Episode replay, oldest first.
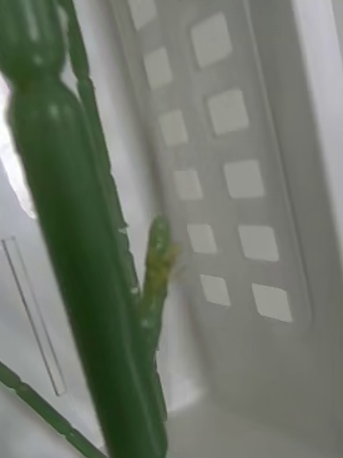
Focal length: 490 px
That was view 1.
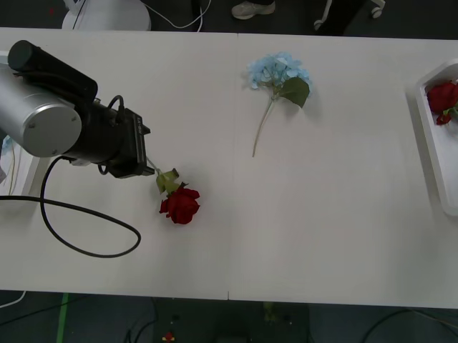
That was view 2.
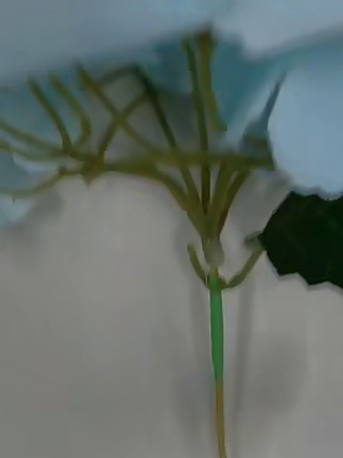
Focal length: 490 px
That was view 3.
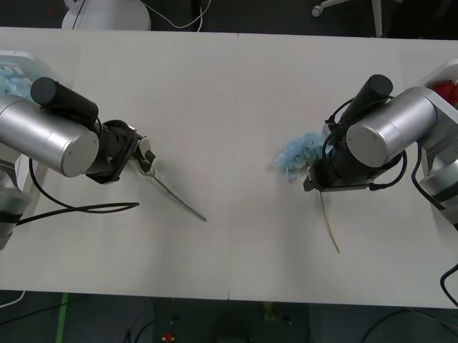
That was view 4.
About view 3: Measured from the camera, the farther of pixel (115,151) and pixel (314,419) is pixel (314,419).
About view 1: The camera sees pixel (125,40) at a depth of nine inches.
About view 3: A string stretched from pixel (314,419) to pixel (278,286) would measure two inches.
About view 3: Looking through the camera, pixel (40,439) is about seven inches away.
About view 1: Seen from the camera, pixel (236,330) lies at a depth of nine inches.
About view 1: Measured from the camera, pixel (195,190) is eight inches away.
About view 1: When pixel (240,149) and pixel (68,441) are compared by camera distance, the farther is pixel (68,441).
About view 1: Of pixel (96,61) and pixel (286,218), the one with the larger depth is pixel (96,61).
